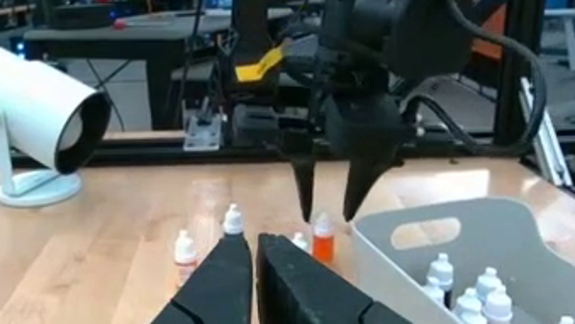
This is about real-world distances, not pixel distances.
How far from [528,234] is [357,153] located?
0.126m

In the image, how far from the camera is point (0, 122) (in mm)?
550

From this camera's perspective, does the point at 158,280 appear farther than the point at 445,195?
No

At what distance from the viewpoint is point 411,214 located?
1.367 feet

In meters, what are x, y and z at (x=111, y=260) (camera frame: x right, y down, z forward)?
(-0.165, 0.092, 0.494)

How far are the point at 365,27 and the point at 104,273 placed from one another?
11.81 inches

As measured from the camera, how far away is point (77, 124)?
0.608 meters

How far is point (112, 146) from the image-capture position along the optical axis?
768 mm

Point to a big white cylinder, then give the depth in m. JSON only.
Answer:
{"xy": [36, 116], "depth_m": 0.548}

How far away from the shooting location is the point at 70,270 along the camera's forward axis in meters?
0.475

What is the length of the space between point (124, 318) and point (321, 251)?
7.28 inches

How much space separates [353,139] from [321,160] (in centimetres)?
35.2

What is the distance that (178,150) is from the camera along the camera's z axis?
745 mm

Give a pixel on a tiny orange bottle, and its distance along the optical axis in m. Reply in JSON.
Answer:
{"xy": [323, 241], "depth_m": 0.502}

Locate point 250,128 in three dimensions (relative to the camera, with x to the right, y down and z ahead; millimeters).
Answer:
(-31, -27, 439)

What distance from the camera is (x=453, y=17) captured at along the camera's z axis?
36.0 cm

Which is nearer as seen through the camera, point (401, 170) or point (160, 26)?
point (401, 170)

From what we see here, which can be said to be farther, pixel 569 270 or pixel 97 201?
pixel 97 201

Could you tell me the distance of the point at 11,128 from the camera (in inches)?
21.96
